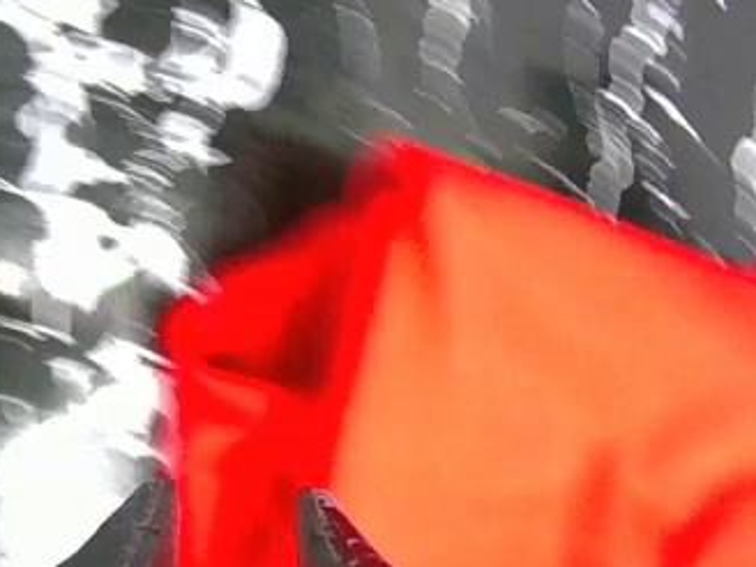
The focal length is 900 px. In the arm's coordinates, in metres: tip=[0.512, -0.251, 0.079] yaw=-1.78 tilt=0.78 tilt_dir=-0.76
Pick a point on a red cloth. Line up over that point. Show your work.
Red cloth: at (641, 450)
Where the gripper would land: (113, 426)
Gap right in the image: about 0.142 m
Gap up in the image: about -0.015 m
Image right, in the arm's axes = (cos(yaw), sin(yaw)) = (cos(-1.78), sin(-1.78)) = (-0.208, -0.978)
Image up, in the arm's axes = (-sin(yaw), cos(yaw)) = (0.978, -0.208)
Move = gap right * image right + gap up * image up = 0.142 * (-0.208, -0.978) + (-0.015) * (0.978, -0.208) = (-0.044, -0.136) m
New position = tip + move = (0.512, -0.251) + (-0.044, -0.136) = (0.468, -0.387) m
Length of the move = sqrt((-0.044)^2 + (-0.136)^2) = 0.143 m
Already lined up (within 0.02 m)? 0.143 >= 0.02, so no
